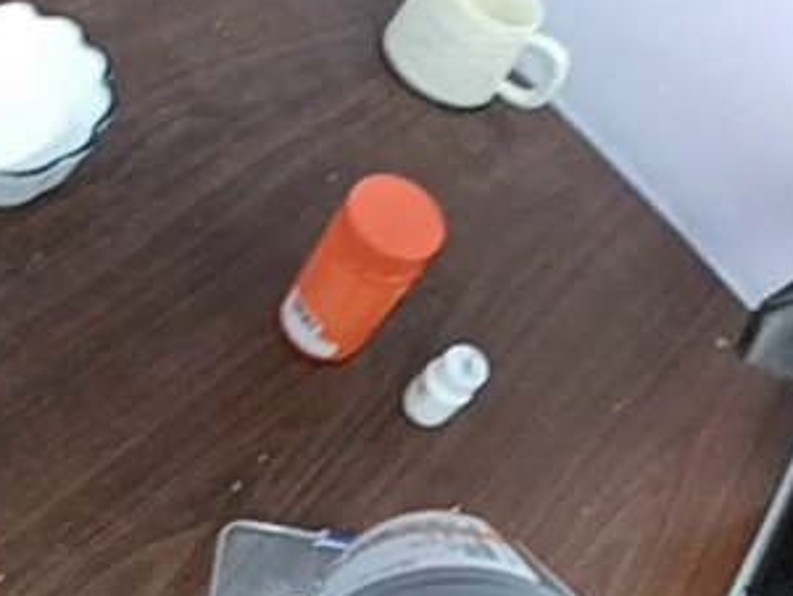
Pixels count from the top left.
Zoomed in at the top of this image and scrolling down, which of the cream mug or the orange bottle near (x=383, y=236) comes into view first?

the cream mug

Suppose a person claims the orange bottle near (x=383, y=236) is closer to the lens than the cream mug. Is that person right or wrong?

right

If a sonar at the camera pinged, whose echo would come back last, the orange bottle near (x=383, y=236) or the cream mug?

the cream mug

